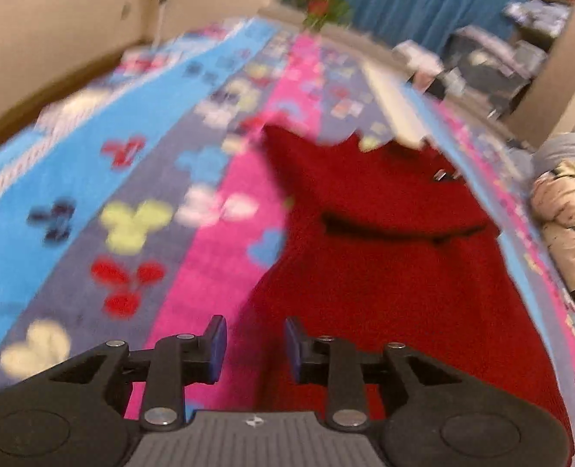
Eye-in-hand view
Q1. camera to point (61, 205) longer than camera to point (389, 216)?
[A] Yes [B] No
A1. [B] No

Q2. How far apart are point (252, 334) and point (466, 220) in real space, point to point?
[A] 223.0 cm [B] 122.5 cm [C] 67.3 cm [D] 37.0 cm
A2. [D] 37.0 cm

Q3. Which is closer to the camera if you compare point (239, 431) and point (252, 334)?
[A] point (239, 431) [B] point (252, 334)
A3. [A] point (239, 431)

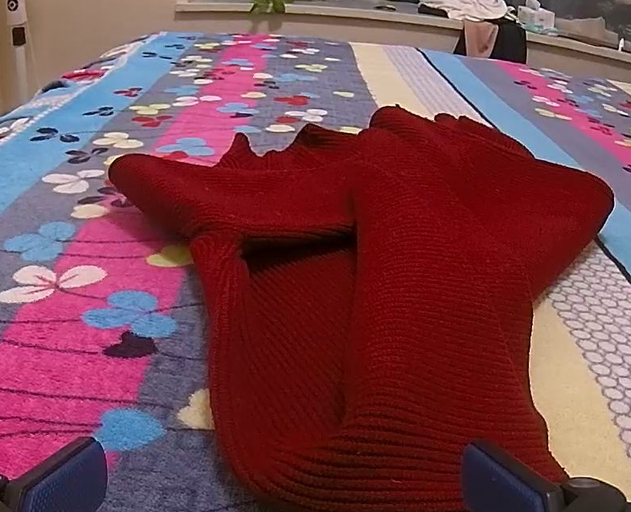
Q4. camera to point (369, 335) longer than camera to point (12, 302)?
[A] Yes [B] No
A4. [B] No

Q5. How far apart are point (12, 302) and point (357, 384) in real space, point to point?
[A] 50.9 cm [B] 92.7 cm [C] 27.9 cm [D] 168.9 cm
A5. [C] 27.9 cm

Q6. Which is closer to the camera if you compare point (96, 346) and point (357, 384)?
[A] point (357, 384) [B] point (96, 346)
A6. [A] point (357, 384)

